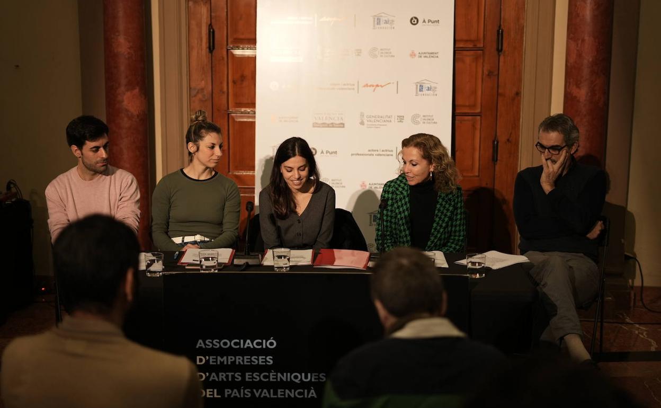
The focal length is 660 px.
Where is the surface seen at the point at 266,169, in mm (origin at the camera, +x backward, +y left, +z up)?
(-4824, 473, 251)

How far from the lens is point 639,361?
3.68m

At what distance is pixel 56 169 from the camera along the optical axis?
16.3 feet

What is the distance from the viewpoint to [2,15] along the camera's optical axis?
4859 mm

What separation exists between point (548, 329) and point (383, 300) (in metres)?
1.90

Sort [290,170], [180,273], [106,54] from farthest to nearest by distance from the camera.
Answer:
[106,54], [290,170], [180,273]

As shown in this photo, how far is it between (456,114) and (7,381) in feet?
13.2

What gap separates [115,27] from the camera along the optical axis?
4652 mm

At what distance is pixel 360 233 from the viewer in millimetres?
3885

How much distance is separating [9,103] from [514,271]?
394 cm

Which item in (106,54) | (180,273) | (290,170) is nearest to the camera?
(180,273)

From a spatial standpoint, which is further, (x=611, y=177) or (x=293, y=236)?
(x=611, y=177)

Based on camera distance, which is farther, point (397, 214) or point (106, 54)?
point (106, 54)

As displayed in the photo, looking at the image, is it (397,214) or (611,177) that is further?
(611,177)

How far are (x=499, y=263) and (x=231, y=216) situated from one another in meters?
1.58

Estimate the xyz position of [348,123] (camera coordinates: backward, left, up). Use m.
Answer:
(-4.82, -0.13, 0.59)

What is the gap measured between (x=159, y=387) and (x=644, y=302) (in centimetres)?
433

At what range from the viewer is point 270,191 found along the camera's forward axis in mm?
3629

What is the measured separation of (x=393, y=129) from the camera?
15.7 ft

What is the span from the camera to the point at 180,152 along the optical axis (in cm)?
496

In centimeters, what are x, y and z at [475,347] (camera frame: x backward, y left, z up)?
(-143, -31, -31)

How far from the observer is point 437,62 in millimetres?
4766

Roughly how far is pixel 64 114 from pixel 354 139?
7.17 ft
